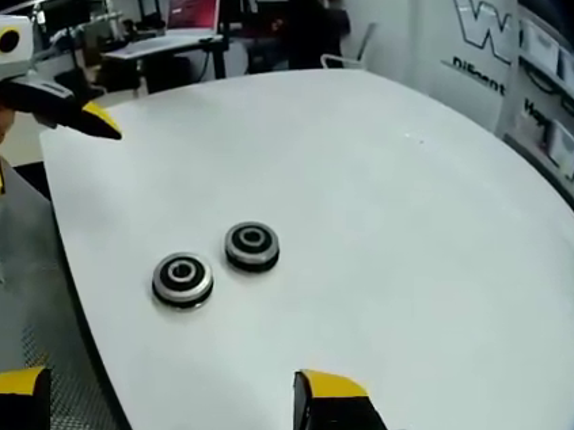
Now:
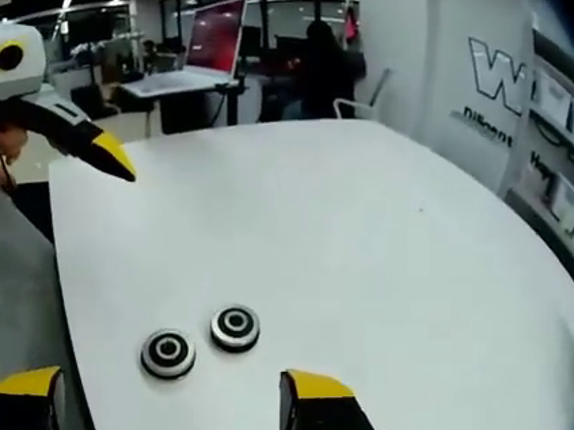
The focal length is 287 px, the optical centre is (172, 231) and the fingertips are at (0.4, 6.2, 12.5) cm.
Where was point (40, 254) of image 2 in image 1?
[37, 213]
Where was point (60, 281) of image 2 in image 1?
[59, 232]
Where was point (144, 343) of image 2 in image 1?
[155, 270]
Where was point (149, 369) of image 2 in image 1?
[162, 297]
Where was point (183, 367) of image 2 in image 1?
[199, 291]
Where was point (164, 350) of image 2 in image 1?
[178, 274]
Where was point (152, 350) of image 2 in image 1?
[164, 275]
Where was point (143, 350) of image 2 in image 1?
[154, 277]
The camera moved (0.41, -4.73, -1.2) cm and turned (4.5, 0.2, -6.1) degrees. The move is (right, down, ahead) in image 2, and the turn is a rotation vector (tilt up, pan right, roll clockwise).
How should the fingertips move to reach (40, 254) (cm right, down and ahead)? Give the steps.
In image 1: (37, 213)
Lens distortion: too large to triangulate
Depth by eye ≈ 32.4 cm
Right of the camera ≈ -16.1 cm
Down from the camera ≈ 2.8 cm
Offset = (right, down, depth) − fingertips = (-16.1, 2.8, 32.4) − (0.4, 6.2, 12.5) = (-16.5, -3.4, 19.9) cm
Between the fingers? no
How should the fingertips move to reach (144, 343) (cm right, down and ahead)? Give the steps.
In image 1: (155, 270)
Lens distortion: too large to triangulate
Depth by eye ≈ 22.0 cm
Right of the camera ≈ -2.3 cm
Down from the camera ≈ 9.1 cm
Offset = (right, down, depth) − fingertips = (-2.3, 9.1, 22.0) − (0.4, 6.2, 12.5) = (-2.7, 2.9, 9.5) cm
Between the fingers? no
